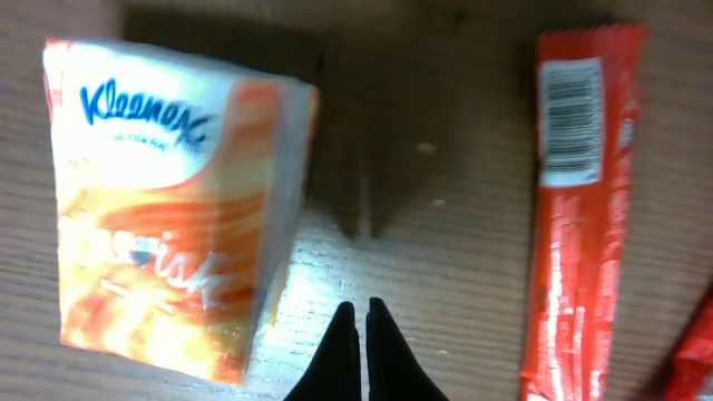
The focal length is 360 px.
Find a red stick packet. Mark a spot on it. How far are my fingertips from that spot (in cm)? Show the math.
Where the fingertips would meet: pixel (352, 331), depth ≈ 9.5 cm
Red stick packet: pixel (579, 212), depth ≈ 10.2 cm
Forward = object depth - fingertip depth = 10.2 - 9.5 = 0.7 cm
Right of the fingertips ≈ 6.4 cm
Down from the fingertips ≈ -3.1 cm
Distance = sqrt(forward^2 + right^2 + down^2) = sqrt(0.7^2 + 6.4^2 + (-3.1)^2) = 7.1 cm
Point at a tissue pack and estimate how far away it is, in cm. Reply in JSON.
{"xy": [167, 212], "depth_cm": 7.3}
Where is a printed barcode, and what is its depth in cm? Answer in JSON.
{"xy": [570, 123], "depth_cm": 9.5}
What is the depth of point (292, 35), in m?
0.094
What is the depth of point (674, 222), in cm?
11.8
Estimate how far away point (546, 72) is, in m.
0.092
